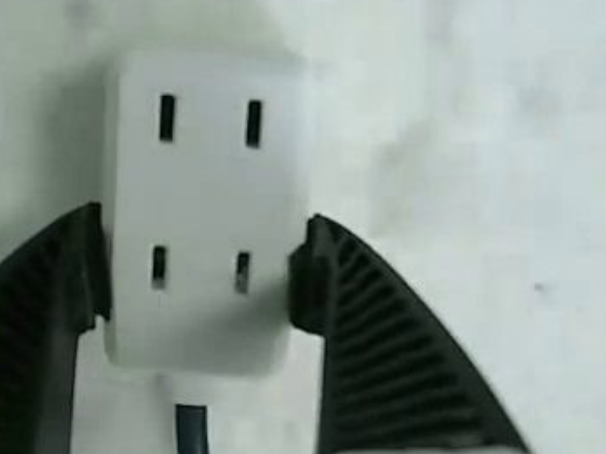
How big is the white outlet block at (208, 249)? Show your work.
Physical span ≈ 5.3 cm
Opposite edges: (203, 52), (212, 375)
Span in pixels = sqrt((212 - 203)^2 + (375 - 52)^2) = 323 px
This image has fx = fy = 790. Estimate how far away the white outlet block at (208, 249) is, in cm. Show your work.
Depth = focal length * physical span / span in pixels = 790 * 5.3 / 323 = 13.0 cm
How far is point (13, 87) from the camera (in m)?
0.156
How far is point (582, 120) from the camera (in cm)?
13.7
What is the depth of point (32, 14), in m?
0.154
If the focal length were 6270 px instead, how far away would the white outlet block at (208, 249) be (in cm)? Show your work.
Depth = focal length * physical span / span in pixels = 6270 * 5.3 / 323 = 102.9 cm
